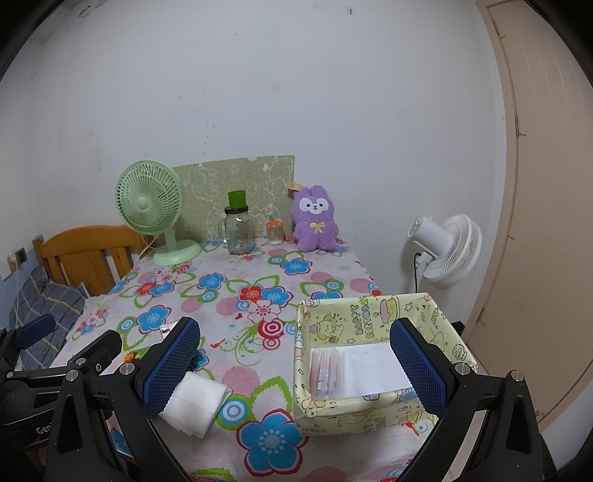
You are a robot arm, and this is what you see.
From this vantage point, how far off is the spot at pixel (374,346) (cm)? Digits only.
31.4
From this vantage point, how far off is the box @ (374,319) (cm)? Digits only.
30.0
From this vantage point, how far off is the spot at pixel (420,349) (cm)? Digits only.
7.7
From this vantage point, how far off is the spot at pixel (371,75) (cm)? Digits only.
58.6
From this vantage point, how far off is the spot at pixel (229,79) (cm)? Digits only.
56.8
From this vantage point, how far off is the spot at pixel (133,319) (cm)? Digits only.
38.7
